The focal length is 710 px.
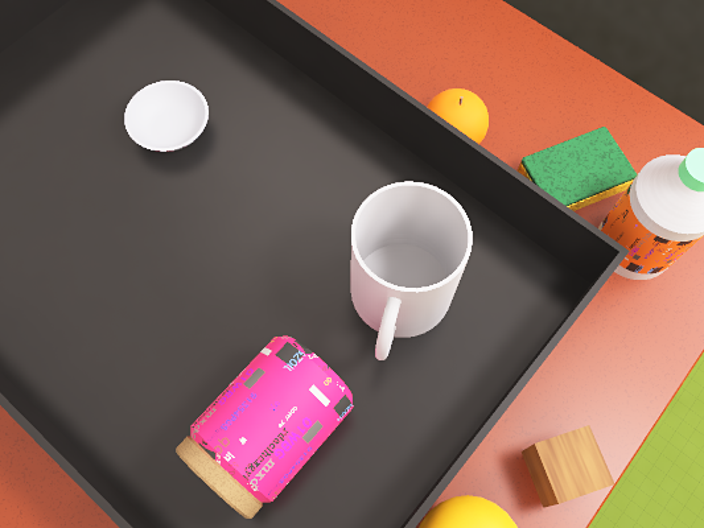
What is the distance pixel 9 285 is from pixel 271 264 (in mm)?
227

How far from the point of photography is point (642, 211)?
55.0 cm

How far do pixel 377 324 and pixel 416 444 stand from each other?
10.2cm

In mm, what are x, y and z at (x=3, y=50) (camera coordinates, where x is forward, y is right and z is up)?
(720, -350, 214)

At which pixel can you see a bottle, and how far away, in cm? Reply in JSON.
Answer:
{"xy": [667, 210], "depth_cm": 53.7}

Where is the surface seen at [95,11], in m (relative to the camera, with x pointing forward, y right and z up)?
(0.740, -0.265, 0.262)

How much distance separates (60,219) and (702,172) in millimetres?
536

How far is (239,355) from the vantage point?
0.60 meters

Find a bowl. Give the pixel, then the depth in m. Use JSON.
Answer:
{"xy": [167, 115], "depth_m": 0.687}

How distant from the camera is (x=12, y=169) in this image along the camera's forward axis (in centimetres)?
66.9

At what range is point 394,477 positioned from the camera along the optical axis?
565mm

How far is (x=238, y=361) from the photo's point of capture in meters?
0.60

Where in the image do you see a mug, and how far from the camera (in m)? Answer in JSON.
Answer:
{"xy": [407, 255], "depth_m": 0.633}

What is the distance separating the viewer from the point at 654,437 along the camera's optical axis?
1.19 m

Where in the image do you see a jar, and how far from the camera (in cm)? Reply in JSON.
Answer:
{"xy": [266, 425], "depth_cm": 50.0}

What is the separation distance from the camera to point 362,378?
59.5 centimetres

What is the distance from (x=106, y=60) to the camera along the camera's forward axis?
0.72 meters
